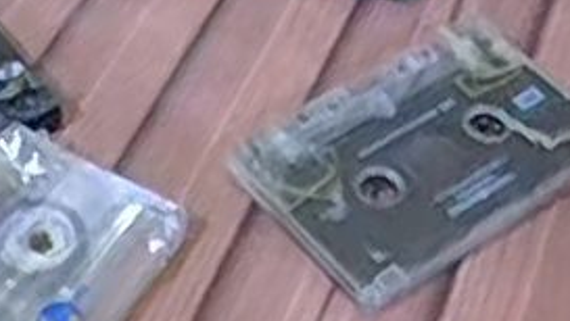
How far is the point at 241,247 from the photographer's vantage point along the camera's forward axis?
37.6 centimetres

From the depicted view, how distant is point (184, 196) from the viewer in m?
0.39

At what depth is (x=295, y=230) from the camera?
37.6 centimetres

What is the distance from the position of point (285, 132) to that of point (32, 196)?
7.6 cm

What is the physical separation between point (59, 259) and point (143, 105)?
72 millimetres

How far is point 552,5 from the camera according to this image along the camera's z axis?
0.45 m

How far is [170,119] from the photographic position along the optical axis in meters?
0.41

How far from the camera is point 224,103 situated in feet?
1.36

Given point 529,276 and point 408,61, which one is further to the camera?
point 408,61

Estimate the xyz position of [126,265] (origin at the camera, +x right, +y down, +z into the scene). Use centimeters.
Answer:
(-4.3, 2.9, 36.3)

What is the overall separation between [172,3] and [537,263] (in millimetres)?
148

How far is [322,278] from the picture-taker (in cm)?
36.8

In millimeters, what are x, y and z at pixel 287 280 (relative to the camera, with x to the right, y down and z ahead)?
(0, 33, 370)

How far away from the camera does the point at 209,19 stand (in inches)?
17.37

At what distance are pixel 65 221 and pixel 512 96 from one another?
0.14m

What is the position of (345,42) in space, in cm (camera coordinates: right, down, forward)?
(1.9, -3.8, 43.5)

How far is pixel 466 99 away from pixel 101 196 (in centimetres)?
11.5

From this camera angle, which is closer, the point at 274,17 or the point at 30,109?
the point at 30,109

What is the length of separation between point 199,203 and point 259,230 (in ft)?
0.07

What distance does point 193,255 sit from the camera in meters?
0.37
